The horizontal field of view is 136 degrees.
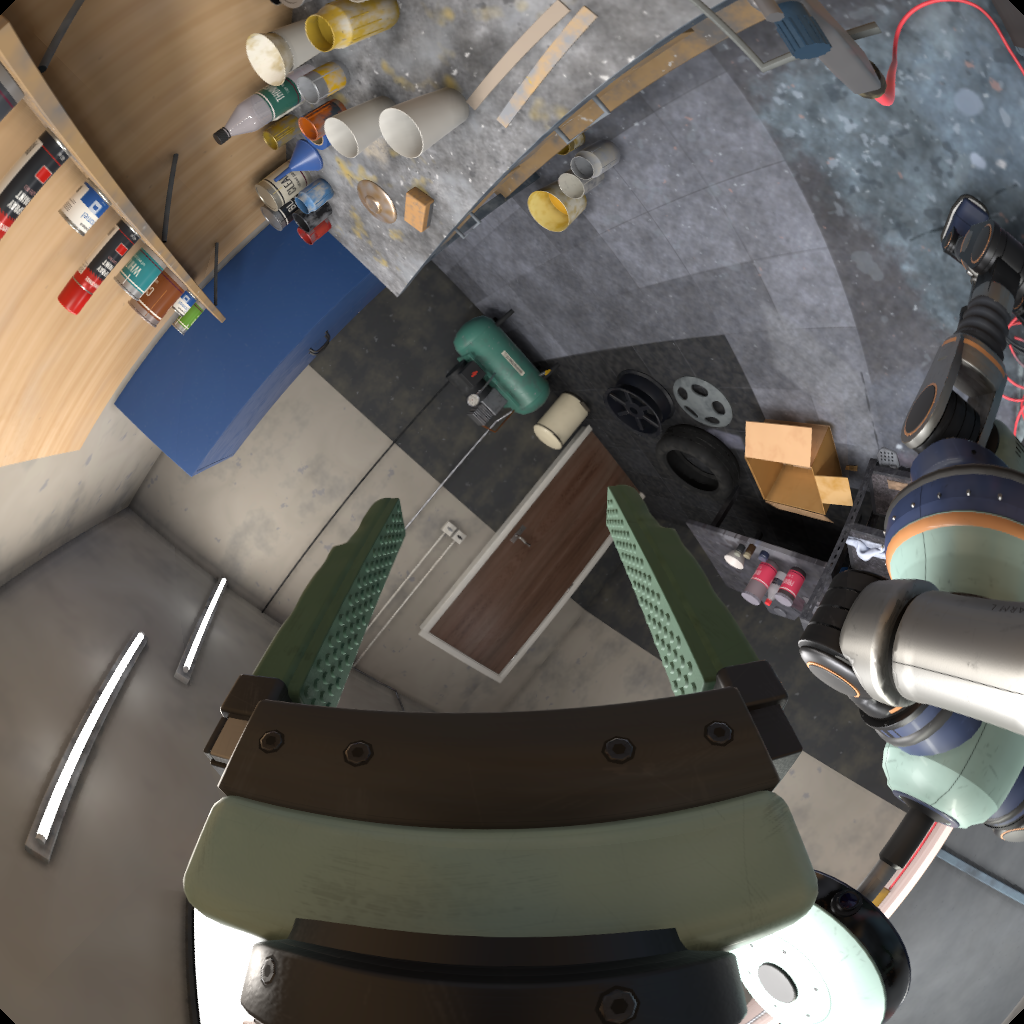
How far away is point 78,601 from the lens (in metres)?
1.112

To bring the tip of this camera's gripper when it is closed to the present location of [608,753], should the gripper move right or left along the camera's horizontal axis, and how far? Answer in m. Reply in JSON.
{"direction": "right", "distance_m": 0.016}

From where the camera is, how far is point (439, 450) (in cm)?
291.8

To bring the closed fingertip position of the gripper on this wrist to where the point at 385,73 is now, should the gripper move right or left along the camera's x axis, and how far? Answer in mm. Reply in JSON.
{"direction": "left", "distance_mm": 216}

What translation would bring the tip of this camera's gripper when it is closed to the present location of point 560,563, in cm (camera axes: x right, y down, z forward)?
(39.5, 41.7, 327.4)

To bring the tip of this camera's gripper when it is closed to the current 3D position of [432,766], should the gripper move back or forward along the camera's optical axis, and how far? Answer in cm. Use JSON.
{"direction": "back", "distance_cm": 11.7}

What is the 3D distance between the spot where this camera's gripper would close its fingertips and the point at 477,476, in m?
2.936

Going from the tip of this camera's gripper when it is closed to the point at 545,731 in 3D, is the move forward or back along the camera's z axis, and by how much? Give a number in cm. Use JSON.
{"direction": "back", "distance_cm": 11.2}

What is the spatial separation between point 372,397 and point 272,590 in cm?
147.1

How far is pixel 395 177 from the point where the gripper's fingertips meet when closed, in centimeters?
96.3

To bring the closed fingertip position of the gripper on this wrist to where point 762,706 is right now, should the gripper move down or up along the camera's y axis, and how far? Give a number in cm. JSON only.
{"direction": "down", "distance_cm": 3.6}

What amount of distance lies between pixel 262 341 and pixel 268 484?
54.95 inches

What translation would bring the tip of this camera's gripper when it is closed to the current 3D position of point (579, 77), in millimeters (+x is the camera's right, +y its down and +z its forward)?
(86, -532, 161)

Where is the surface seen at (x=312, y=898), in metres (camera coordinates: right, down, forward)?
(-0.023, 0.044, 0.031)

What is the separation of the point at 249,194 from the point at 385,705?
9.946ft

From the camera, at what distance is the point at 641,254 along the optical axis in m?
1.475

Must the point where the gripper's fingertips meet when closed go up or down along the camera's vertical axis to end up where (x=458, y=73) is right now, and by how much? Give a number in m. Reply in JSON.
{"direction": "up", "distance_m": 0.652}

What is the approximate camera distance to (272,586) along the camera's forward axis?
258.0 cm

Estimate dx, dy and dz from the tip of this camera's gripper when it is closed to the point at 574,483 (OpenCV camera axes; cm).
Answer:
(49.3, -22.3, 317.1)

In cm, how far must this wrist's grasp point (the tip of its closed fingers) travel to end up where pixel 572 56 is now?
56.6
